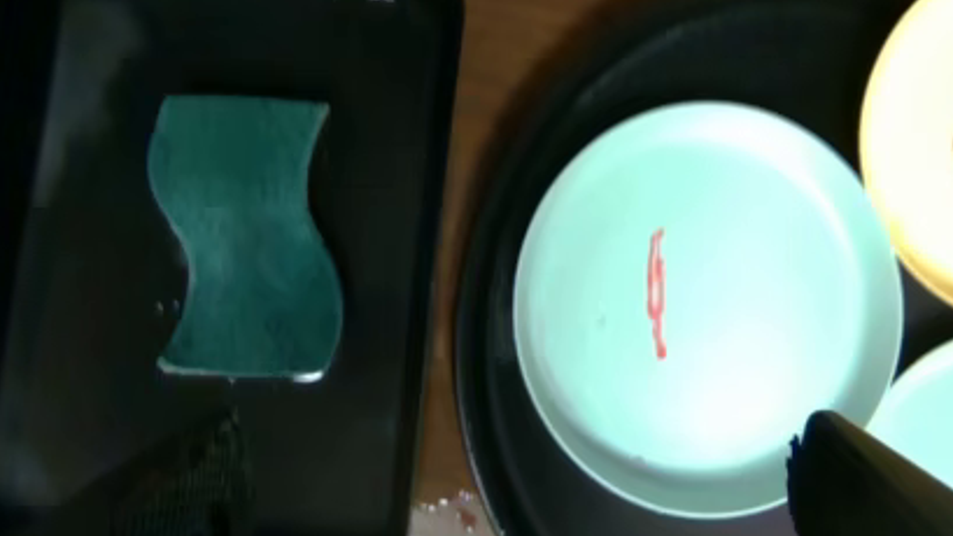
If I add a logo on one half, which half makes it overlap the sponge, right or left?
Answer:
left
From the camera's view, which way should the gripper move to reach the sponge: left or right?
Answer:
left
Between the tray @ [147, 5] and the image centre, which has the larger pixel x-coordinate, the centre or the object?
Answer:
the centre
